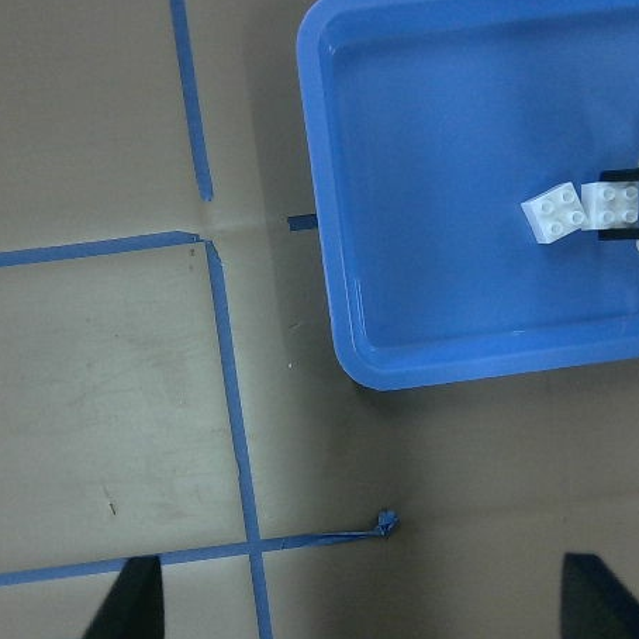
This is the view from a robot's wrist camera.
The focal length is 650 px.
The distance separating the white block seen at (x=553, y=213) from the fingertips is 35.5 centimeters.
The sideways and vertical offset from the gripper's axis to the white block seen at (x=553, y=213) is 15.0 centimeters to the right and 10.3 centimeters up.
